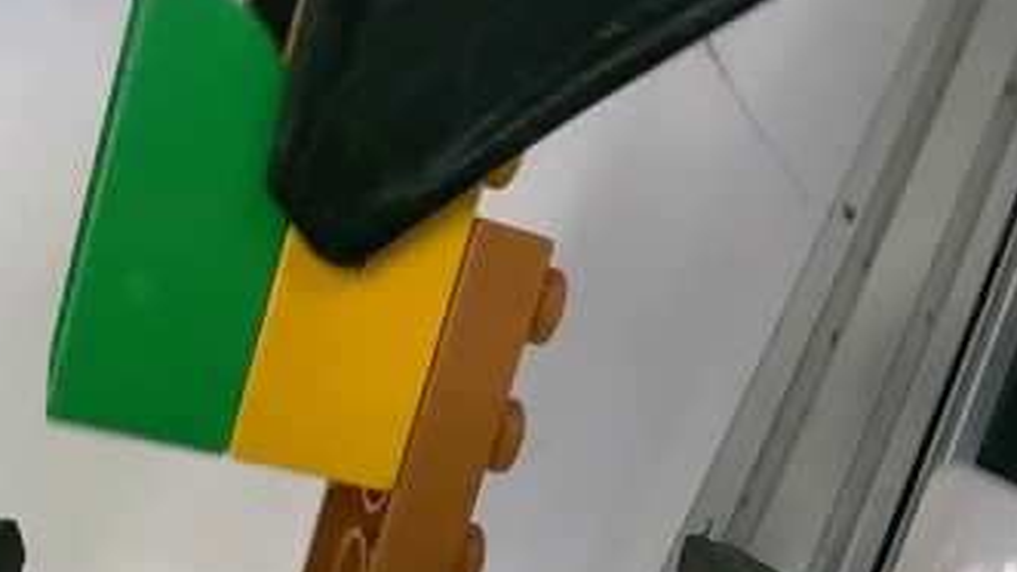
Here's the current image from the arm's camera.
To place the green brick at (182, 222) at the yellow brick at (345, 345), the robot would have to move it horizontally to the right in the image.
the on-screen vertical direction for getting the yellow brick at (345, 345) to the green brick at (182, 222) is up
